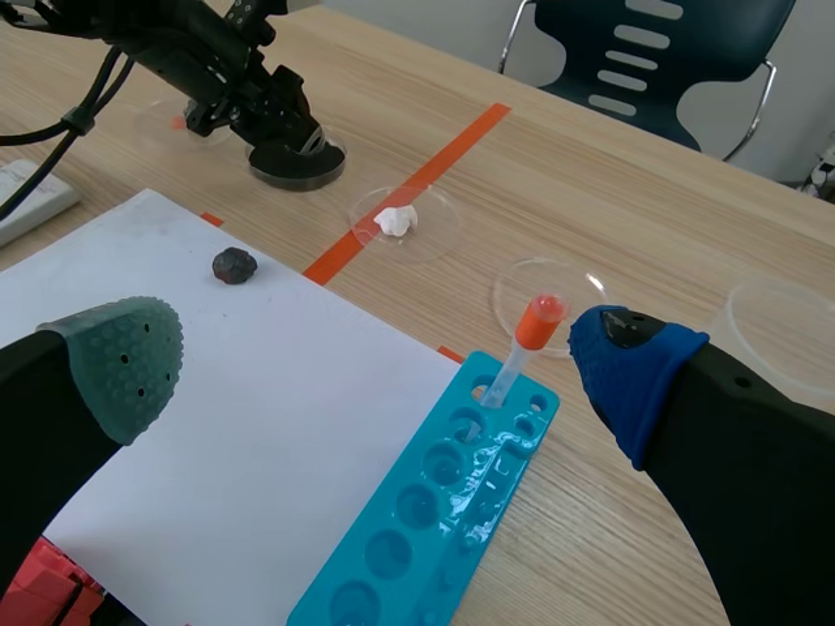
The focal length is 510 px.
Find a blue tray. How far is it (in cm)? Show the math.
Position in the image: (431, 523)
Edges: (381, 481), (483, 552)
Apparent size = √((483 - 381)² + (552 - 481)²) = 124 px
True size ≈ 5.1 cm
Distance = focal length · true size / apparent size = 510 · 5.1 / 124 = 21.0 cm
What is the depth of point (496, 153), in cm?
50.0
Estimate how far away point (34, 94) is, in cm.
47.9
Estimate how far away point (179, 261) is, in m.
0.37
